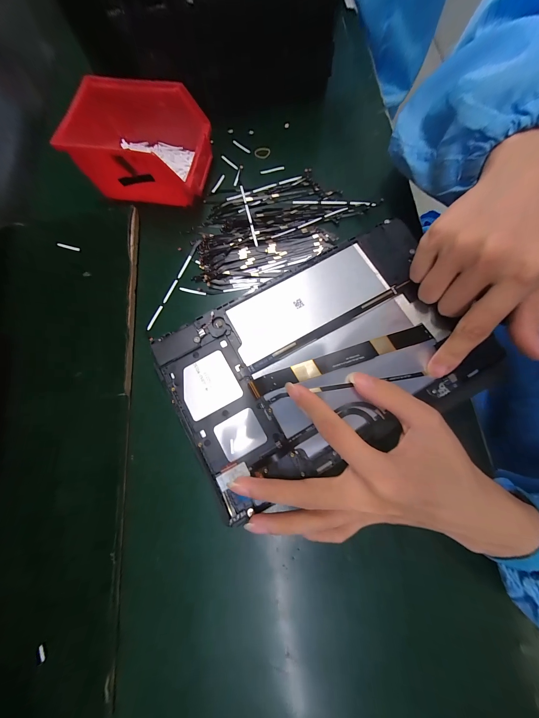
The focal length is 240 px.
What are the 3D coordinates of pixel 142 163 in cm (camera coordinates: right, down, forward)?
(-13.6, -21.1, 25.9)

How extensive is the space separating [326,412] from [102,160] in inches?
13.83

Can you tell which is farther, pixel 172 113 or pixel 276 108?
pixel 276 108

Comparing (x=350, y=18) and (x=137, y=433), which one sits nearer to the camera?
(x=137, y=433)

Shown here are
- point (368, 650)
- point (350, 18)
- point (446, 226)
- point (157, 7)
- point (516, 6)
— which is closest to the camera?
point (446, 226)

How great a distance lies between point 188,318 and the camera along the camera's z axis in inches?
11.08

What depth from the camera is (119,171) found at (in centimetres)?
27.8

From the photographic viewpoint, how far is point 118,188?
30.3 cm

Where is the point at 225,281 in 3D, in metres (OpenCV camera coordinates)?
(-0.052, -0.091, 0.284)

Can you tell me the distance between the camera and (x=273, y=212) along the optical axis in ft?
1.001

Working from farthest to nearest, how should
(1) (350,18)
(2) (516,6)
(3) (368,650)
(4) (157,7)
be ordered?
(1) (350,18)
(3) (368,650)
(4) (157,7)
(2) (516,6)

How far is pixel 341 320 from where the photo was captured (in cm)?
19.1

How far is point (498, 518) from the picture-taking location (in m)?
0.152

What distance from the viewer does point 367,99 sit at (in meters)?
0.350

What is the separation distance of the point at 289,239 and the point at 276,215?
0.138ft

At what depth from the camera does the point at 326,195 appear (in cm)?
30.7

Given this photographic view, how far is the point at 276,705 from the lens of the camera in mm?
268

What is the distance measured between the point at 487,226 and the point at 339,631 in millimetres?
518

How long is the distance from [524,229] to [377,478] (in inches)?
6.37

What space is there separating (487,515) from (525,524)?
0.020m

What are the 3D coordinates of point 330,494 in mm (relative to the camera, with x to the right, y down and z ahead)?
(38, 84, 149)

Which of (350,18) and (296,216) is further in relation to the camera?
(350,18)

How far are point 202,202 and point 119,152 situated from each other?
9.4cm
